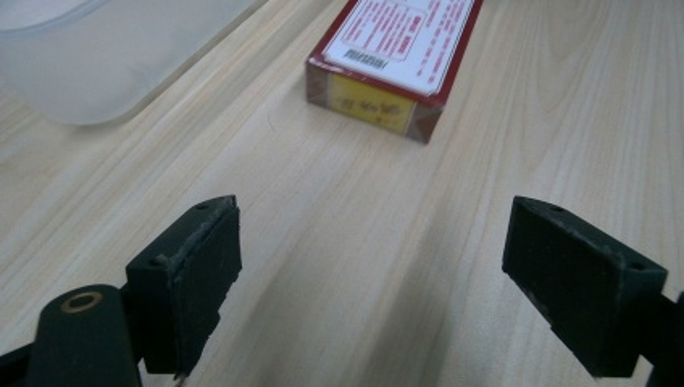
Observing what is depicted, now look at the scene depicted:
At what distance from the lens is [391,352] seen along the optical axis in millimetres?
114

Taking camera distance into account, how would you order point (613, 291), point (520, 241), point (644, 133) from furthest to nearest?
1. point (644, 133)
2. point (520, 241)
3. point (613, 291)

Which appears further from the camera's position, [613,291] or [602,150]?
[602,150]

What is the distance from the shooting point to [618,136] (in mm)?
166

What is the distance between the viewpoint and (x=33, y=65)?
107 mm

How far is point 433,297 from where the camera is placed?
0.123 m

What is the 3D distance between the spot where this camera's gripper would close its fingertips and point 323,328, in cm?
4.1

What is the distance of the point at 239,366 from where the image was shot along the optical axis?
0.109 metres

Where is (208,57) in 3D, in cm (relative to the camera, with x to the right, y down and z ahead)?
(-6.6, -6.8, 17.2)

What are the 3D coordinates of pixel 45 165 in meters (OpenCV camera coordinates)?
(-0.117, -0.011, 0.137)

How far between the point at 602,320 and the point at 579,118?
139 mm

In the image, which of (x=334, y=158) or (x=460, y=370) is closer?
(x=460, y=370)

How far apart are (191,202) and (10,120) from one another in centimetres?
8.9

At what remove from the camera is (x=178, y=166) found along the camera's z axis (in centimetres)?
14.2

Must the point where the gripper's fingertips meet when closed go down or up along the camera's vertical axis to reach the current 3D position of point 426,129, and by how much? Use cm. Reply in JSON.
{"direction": "up", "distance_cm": 3.5}

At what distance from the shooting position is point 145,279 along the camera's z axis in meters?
0.061

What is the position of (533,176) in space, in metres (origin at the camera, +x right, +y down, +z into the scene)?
(0.083, -0.008, 0.151)

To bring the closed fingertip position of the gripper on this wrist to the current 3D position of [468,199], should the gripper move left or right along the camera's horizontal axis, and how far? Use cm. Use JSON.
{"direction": "right", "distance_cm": 4.2}

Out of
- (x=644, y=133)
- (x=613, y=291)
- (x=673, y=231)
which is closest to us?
(x=613, y=291)

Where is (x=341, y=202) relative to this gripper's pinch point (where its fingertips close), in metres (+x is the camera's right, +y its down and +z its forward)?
(-0.010, -0.004, 0.026)

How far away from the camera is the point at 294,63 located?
174 mm

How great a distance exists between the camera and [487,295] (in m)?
0.125

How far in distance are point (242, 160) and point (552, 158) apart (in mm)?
136

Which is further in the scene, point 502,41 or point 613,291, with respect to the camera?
point 502,41

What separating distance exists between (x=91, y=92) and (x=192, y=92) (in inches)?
1.66

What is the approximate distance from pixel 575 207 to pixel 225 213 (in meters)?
0.140

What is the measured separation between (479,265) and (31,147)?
183mm
